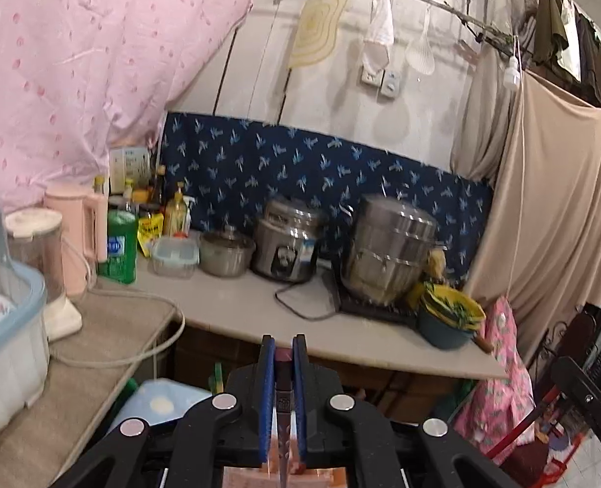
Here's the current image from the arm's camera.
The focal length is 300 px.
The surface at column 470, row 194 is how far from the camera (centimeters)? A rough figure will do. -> I'd estimate 116 centimeters.
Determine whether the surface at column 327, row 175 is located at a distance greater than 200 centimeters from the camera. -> No
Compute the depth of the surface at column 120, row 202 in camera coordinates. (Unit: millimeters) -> About 895 millimeters from the camera.
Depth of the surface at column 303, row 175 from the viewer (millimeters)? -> About 1173 millimeters.
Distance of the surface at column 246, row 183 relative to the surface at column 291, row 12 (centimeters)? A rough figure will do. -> Best guess: 83 centimeters.
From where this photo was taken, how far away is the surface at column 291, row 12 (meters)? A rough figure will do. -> Somewhere near 1.06 meters.
